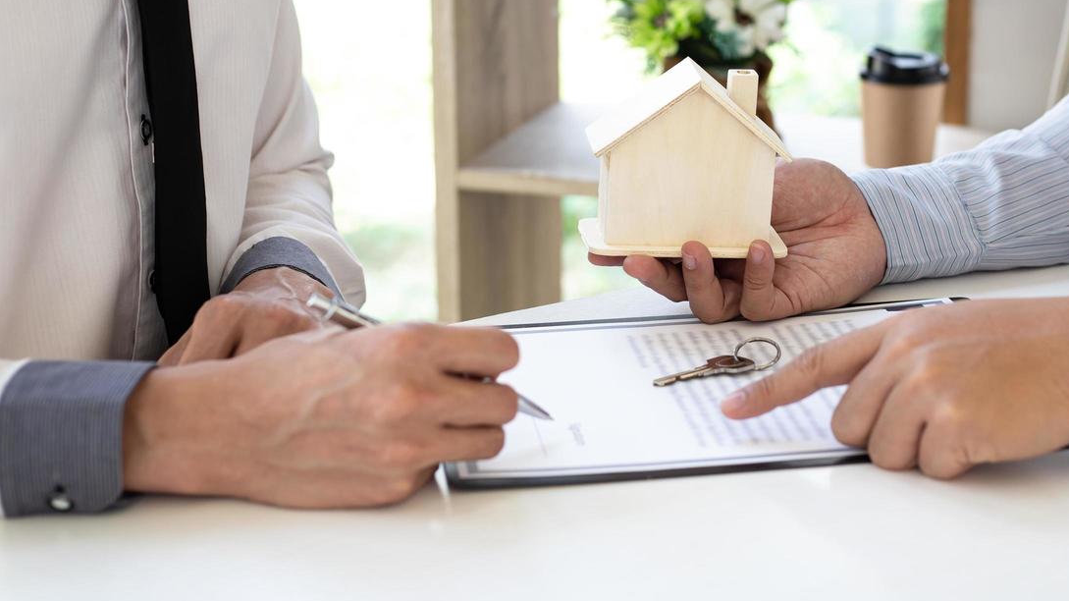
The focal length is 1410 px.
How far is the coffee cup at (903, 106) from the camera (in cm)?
205.5
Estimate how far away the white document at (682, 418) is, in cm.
89.6
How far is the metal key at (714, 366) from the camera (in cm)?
95.2
